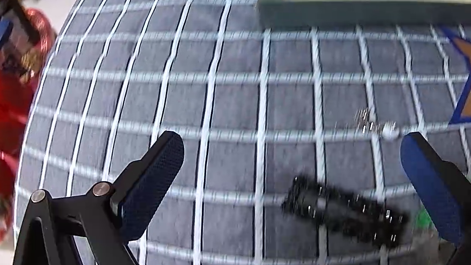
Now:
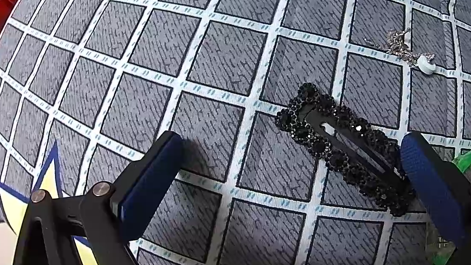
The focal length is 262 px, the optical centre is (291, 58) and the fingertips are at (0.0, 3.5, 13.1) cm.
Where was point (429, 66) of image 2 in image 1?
[393, 133]
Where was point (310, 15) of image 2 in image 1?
[287, 115]
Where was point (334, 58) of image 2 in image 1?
[313, 148]
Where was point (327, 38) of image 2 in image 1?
[305, 133]
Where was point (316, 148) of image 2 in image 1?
[316, 218]
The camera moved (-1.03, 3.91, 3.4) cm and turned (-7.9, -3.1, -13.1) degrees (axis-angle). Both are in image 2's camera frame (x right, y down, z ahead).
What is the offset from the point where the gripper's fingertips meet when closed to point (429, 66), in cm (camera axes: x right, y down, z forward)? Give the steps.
In image 1: (393, 133)
Lens distortion: too large to triangulate
Estimated depth ≈ 13.7 cm
Right of the camera ≈ 8.0 cm
Down from the camera ≈ 0.4 cm
Offset = (right, down, depth) - fingertips = (8.0, 0.4, 13.7) - (0.0, 3.5, 13.1) = (8.0, -3.1, 0.6) cm
Would the fingertips close on that exact spot? no
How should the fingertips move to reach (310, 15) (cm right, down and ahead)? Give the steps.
In image 1: (287, 115)
Lens distortion: small
With the camera's turn undone = (287, 115) rotated by (7.9, 3.1, 13.1) degrees = (293, 78)
Disparity in y = 78 - 15 = 63 px
Pixels from centre = 78 - 58 = 20 px
Depth = (focal length × move down - pixels from centre × move ahead) / disparity = (262 × 3.91 - 20 × 3.4) / 63 = (1024.42 - 68) / 63 = 956.42 / 63 = 15.2 cm
Right of the camera = (x - centre x) × depth / focal length = (310 - 291) × 15.2 / 262 = 1.1 cm
Down from the camera = (y - centre y) × depth / focal length = (15 - 58) × 15.2 / 262 = -2.5 cm
Offset = (right, down, depth) - fingertips = (1.1, -2.5, 15.2) - (0.0, 3.5, 13.1) = (1.1, -6.0, 2.1) cm
Would the fingertips close on that exact spot? no
